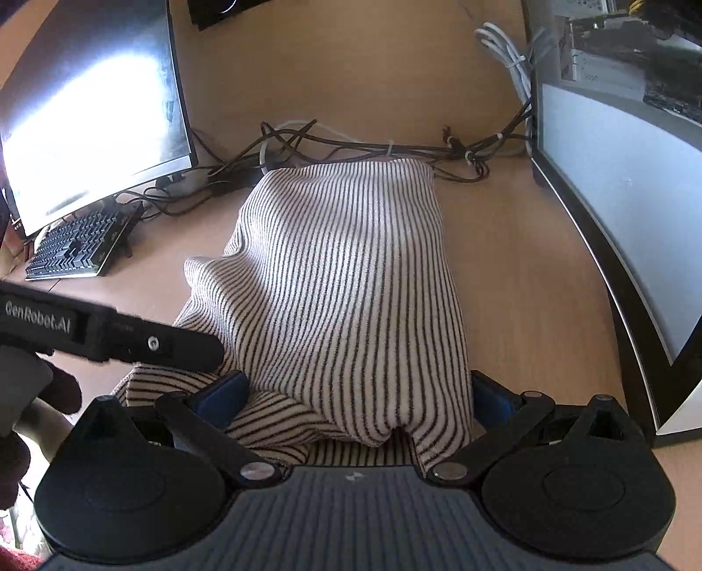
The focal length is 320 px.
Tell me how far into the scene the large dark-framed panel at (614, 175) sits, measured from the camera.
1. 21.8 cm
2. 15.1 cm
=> 2. 15.1 cm
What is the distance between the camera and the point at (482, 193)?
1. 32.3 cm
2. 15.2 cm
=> 1. 32.3 cm
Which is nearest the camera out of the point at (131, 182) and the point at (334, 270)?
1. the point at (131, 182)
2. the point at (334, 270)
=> 2. the point at (334, 270)
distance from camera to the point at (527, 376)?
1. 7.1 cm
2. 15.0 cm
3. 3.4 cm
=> 2. 15.0 cm
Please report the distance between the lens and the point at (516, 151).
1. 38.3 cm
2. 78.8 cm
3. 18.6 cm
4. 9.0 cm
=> 1. 38.3 cm
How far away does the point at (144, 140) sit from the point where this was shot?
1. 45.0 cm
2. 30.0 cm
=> 2. 30.0 cm
